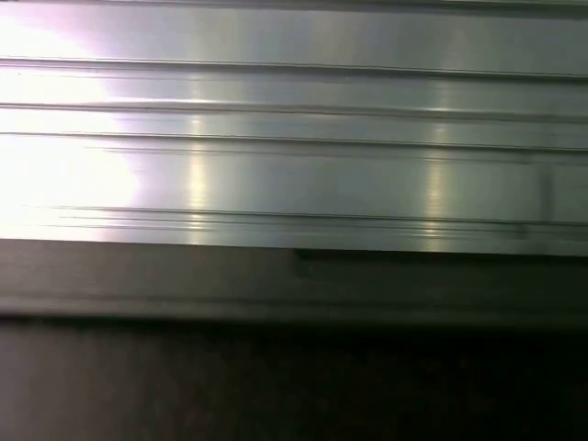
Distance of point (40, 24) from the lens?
about 7.9 inches
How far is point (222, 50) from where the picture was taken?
about 7.9 inches
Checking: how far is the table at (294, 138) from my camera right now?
about 8.0 inches
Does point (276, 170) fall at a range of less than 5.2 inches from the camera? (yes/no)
no
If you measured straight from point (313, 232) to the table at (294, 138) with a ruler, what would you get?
about 2.2 inches
